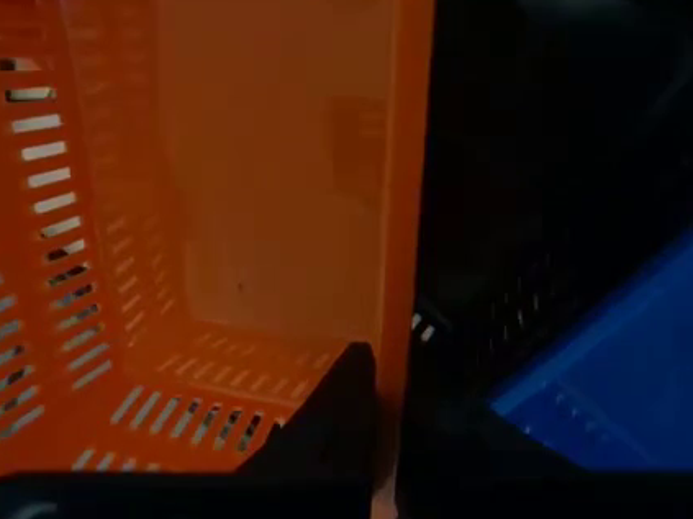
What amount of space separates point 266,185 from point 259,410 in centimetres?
7.9

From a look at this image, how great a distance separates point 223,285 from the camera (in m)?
0.21

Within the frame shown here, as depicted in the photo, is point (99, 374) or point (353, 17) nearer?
point (353, 17)

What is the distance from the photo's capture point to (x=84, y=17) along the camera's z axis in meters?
0.18

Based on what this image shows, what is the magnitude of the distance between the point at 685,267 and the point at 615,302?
0.057ft

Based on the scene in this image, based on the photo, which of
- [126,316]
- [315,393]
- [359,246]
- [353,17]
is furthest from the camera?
[126,316]

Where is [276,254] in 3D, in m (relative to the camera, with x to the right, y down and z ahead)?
(-0.026, -0.002, 0.195)

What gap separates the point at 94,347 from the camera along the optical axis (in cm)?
19.1

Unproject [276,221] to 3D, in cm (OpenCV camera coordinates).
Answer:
(-2.5, -1.3, 19.0)

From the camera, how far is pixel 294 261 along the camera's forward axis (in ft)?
0.63

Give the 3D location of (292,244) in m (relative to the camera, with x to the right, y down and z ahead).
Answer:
(-0.020, -0.005, 0.191)

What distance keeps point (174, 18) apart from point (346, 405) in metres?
0.15

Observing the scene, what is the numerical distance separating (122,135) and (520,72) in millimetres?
139

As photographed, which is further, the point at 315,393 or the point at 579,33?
the point at 579,33

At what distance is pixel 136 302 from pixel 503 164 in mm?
147

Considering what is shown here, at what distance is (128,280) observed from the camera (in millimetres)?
203

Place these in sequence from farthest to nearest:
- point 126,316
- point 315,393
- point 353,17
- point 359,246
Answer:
point 126,316 > point 359,246 > point 353,17 > point 315,393

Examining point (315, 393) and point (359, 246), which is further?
point (359, 246)

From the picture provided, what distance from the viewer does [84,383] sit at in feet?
0.61

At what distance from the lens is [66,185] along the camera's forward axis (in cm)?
17.8

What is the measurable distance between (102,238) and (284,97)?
8.5 centimetres

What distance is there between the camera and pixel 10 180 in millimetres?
160

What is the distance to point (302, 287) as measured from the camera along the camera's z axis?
195 millimetres
